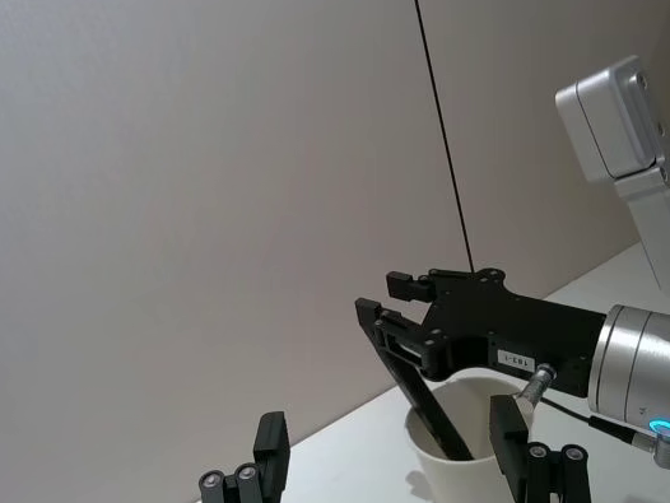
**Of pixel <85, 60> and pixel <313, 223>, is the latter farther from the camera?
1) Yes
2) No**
1

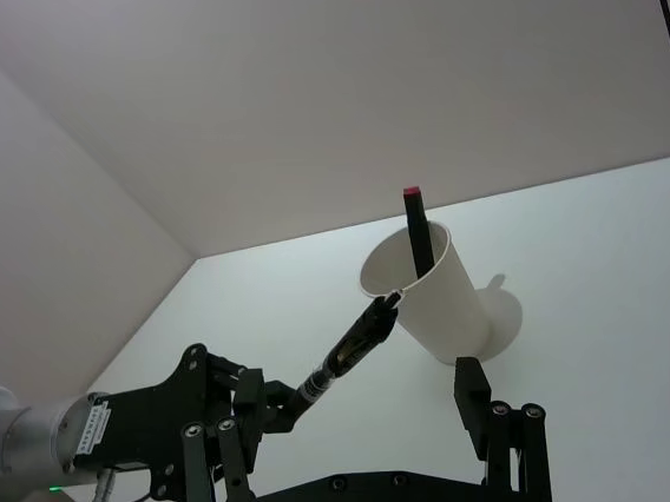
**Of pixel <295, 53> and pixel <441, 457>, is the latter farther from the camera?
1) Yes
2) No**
2

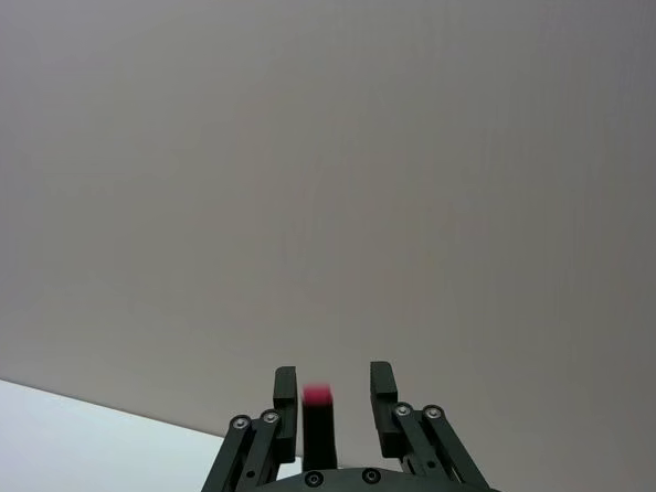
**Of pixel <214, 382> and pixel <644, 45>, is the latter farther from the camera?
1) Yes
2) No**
2

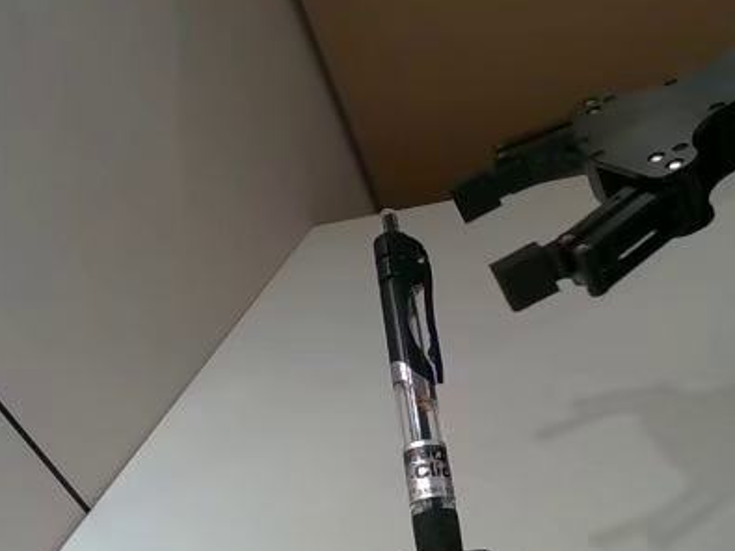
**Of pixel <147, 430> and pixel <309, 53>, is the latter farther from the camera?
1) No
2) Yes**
2

